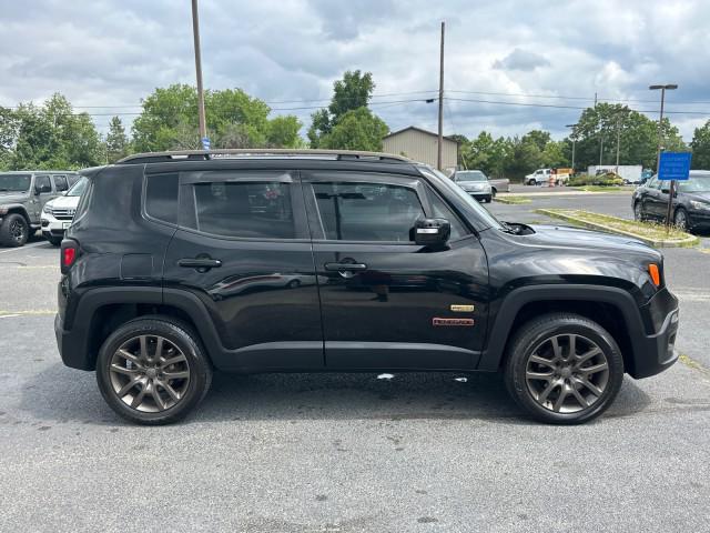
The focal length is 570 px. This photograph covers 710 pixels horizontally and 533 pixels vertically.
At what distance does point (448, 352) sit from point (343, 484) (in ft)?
3.69

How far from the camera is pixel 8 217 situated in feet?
44.3

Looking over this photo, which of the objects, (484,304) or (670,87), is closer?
(484,304)

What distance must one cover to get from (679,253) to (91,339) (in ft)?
35.4

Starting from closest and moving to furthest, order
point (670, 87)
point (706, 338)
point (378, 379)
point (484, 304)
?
point (484, 304)
point (378, 379)
point (706, 338)
point (670, 87)

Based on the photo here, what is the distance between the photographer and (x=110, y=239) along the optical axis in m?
3.80

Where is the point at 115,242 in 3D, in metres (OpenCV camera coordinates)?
(-1.60, -0.16, 3.79)

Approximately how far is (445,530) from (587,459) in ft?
3.79

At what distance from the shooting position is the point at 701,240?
1305 centimetres

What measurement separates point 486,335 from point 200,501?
1.98m

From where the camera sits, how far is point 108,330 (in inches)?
157

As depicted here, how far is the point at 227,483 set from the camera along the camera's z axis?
10.2 ft

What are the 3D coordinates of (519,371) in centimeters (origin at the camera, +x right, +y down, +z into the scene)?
(108, 69, 372)

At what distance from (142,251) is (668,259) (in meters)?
9.77

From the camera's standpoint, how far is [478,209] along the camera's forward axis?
13.2 feet

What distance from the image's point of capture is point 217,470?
326 cm

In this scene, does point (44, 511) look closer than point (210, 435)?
Yes

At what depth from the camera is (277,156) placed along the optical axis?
13.0 ft

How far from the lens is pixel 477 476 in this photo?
10.4 ft

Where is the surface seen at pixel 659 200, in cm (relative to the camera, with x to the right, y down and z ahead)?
(795, -172, 1484)

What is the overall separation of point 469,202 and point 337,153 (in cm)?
98

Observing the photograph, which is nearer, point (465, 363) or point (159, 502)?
point (159, 502)

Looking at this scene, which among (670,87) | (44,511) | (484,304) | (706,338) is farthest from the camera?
(670,87)
